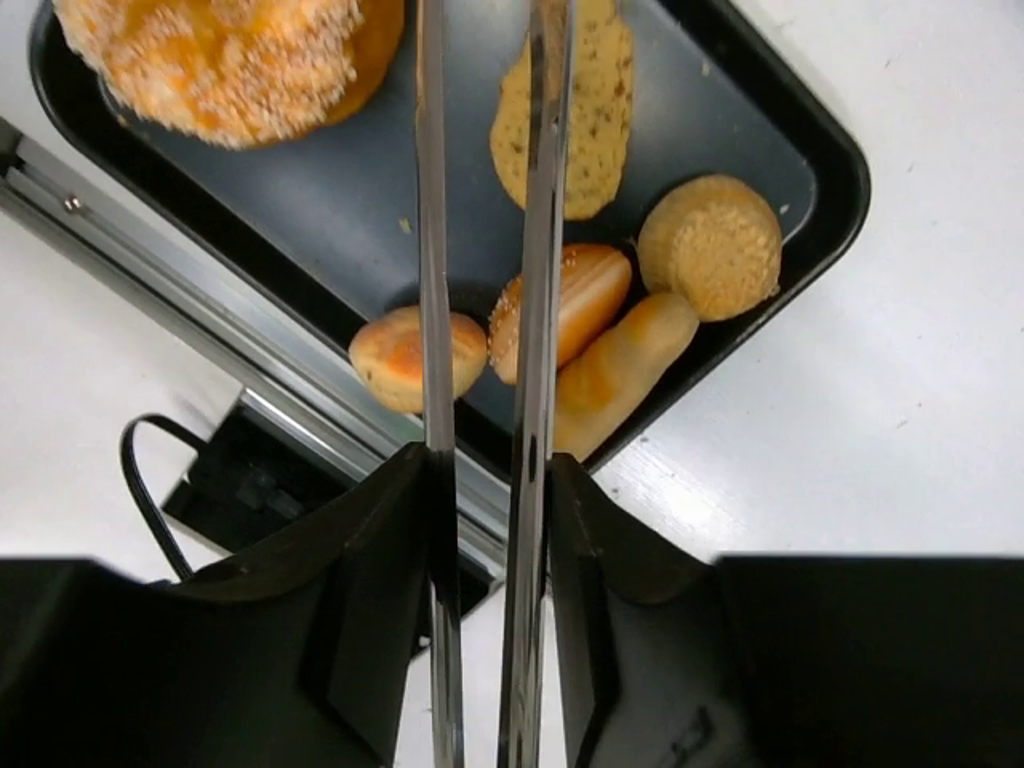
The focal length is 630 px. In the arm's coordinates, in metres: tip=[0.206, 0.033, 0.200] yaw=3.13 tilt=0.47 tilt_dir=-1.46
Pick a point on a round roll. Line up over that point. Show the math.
Round roll: at (712, 244)
Where the gripper would land: (522, 284)
Gap right in the image ≈ 0.084 m
Gap up in the image ≈ 0.023 m
Image right, in the arm's axes = (cos(yaw), sin(yaw)) = (cos(3.13), sin(3.13)) = (-1.000, 0.012)
Image up, in the arm's axes = (-sin(yaw), cos(yaw)) = (-0.012, -1.000)
Move = gap right · image right + gap up · image up = 0.084 · (-1.000, 0.012) + 0.023 · (-0.012, -1.000) = (-0.084, -0.022) m
Goal = tip + move = (0.206, 0.033) + (-0.084, -0.022) = (0.122, 0.011) m
Distance to move = √((-0.084)² + (-0.022)²) = 0.087 m
Lined up before moving (within 0.02 m)? 0.087 ≥ 0.02, so no
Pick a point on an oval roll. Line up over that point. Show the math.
Oval roll: at (584, 288)
Where the gripper would land: (522, 284)
Gap right in the image ≈ 0.028 m
Gap up in the image ≈ 0.003 m
Image right, in the arm's axes = (cos(yaw), sin(yaw)) = (cos(3.13), sin(3.13)) = (-1.000, 0.012)
Image up, in the arm's axes = (-sin(yaw), cos(yaw)) = (-0.012, -1.000)
Move = gap right · image right + gap up · image up = 0.028 · (-1.000, 0.012) + 0.003 · (-0.012, -1.000) = (-0.028, -0.003) m
Goal = tip + move = (0.206, 0.033) + (-0.028, -0.003) = (0.178, 0.030) m
Distance to move = √((-0.028)² + (-0.003)²) = 0.028 m
Lined up before moving (within 0.02 m)? 0.028 ≥ 0.02, so no
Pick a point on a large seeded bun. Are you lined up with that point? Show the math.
Large seeded bun: at (242, 55)
Where the gripper would land: (522, 284)
Gap right in the image ≈ -0.102 m
Gap up in the image ≈ 0.095 m
Image right, in the arm's axes = (cos(yaw), sin(yaw)) = (cos(3.13), sin(3.13)) = (-1.000, 0.012)
Image up, in the arm's axes = (-sin(yaw), cos(yaw)) = (-0.012, -1.000)
Move = gap right · image right + gap up · image up = -0.102 · (-1.000, 0.012) + 0.095 · (-0.012, -1.000) = (0.101, -0.096) m
Goal = tip + move = (0.206, 0.033) + (0.101, -0.096) = (0.307, -0.063) m
Distance to move = √(0.101² + (-0.096)²) = 0.139 m
Lined up (within 0.02 m)? 0.139 ≥ 0.02, so no
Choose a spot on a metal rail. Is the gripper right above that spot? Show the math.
Metal rail: at (162, 240)
Where the gripper would land: (522, 284)
Gap right in the image ≈ -0.200 m
Gap up in the image ≈ 0.011 m
Image right, in the arm's axes = (cos(yaw), sin(yaw)) = (cos(3.13), sin(3.13)) = (-1.000, 0.012)
Image up, in the arm's axes = (-sin(yaw), cos(yaw)) = (-0.012, -1.000)
Move = gap right · image right + gap up · image up = -0.200 · (-1.000, 0.012) + 0.011 · (-0.012, -1.000) = (0.200, -0.013) m
Goal = tip + move = (0.206, 0.033) + (0.200, -0.013) = (0.406, 0.020) m
Distance to move = √(0.200² + (-0.013)²) = 0.200 m
Lined up (within 0.02 m)? 0.200 ≥ 0.02, so no
